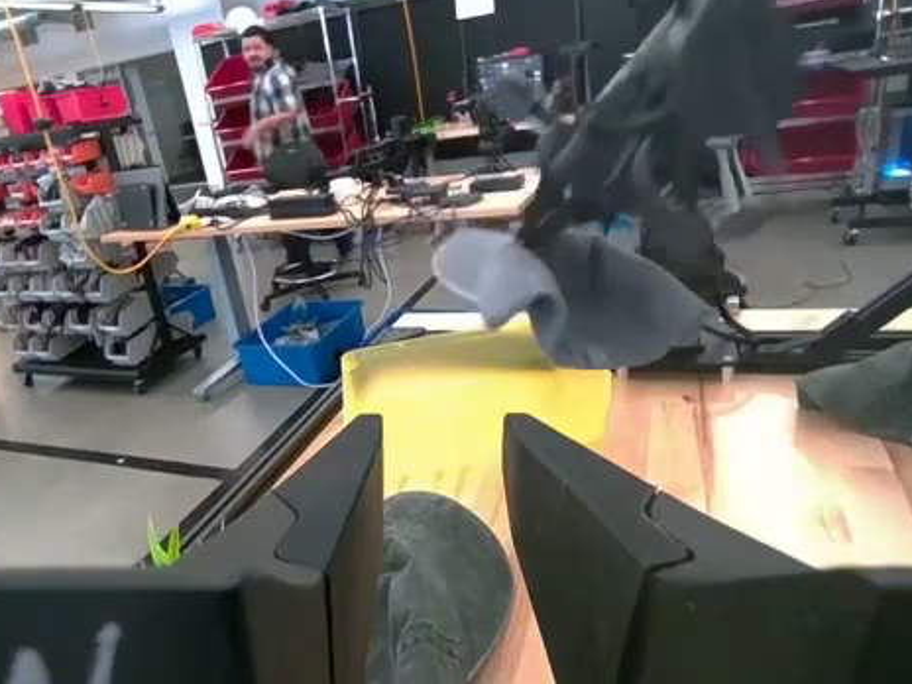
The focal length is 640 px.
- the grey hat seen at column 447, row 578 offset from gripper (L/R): 1.2in to the right
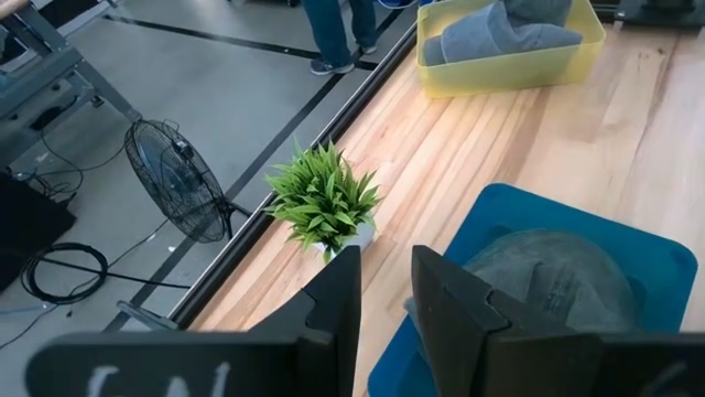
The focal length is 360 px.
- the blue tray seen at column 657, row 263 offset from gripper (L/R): 10.5in to the right
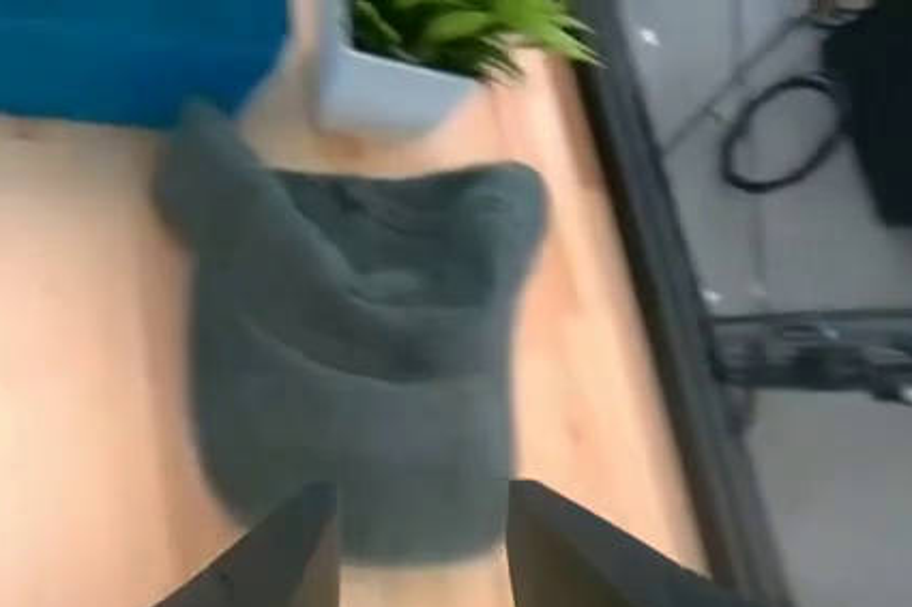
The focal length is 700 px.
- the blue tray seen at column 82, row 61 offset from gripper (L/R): 4.7in to the left
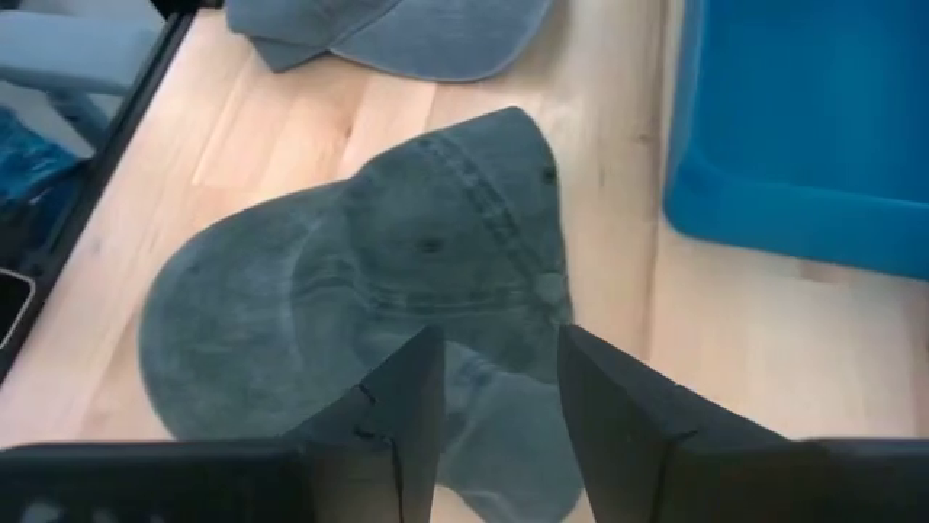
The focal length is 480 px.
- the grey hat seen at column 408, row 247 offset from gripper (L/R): 1.4in to the left
